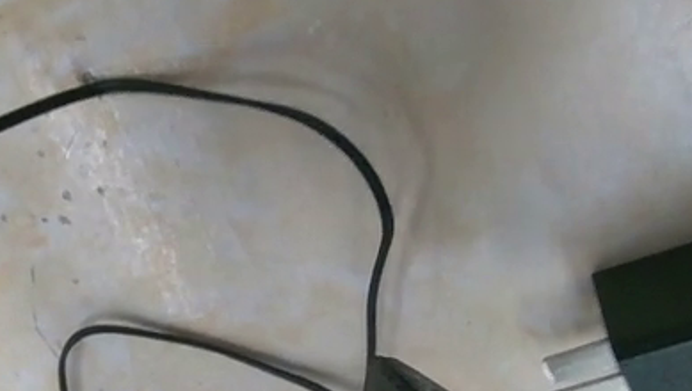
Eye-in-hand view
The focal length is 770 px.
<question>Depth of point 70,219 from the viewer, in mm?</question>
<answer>roughly 193 millimetres</answer>
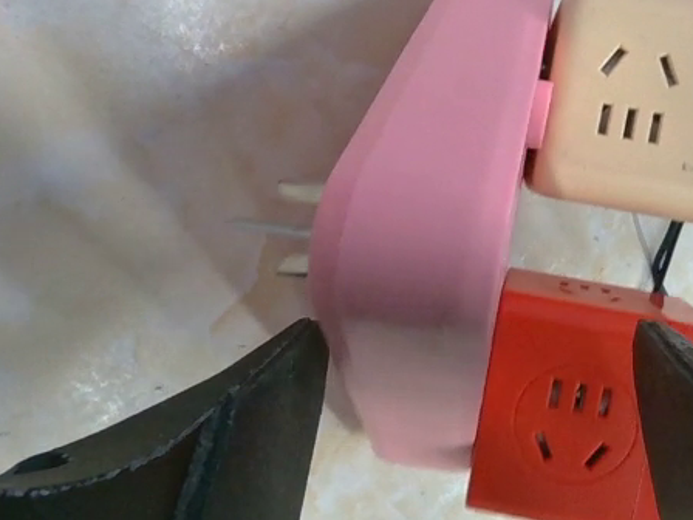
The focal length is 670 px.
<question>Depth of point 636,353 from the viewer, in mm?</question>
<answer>roughly 137 millimetres</answer>
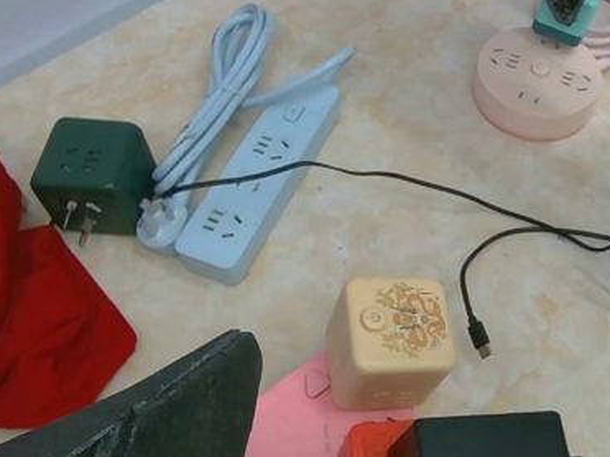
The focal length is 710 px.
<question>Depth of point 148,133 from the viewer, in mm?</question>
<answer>roughly 576 millimetres</answer>
